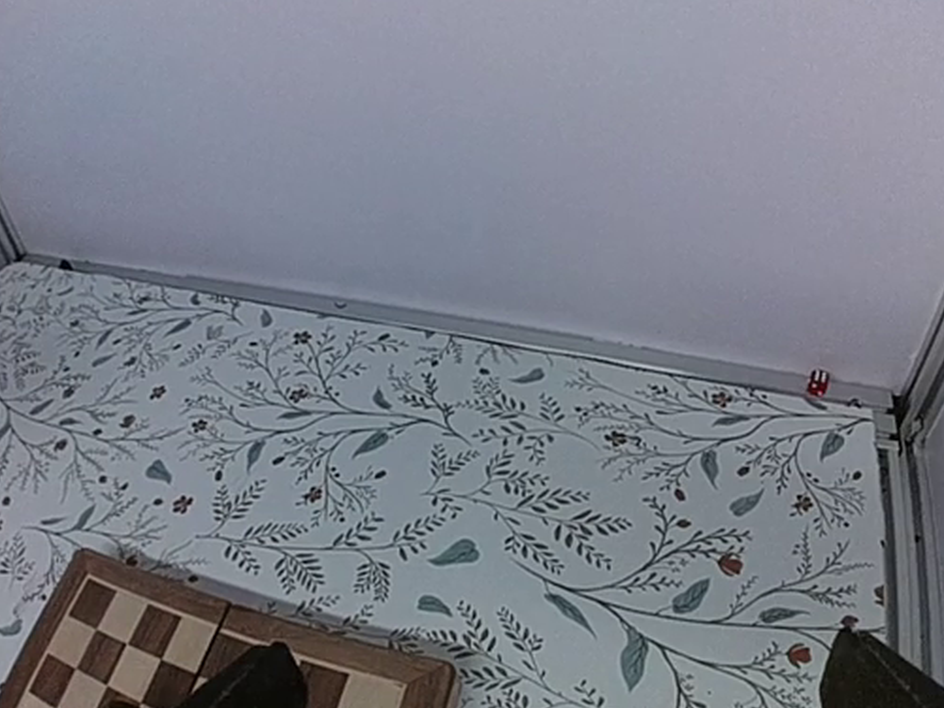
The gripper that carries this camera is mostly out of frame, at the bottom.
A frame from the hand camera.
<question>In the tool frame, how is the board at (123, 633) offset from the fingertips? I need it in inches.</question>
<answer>10.4 inches left; 7.9 inches down; 5.8 inches forward</answer>
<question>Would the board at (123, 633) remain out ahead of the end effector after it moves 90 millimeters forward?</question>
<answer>yes</answer>
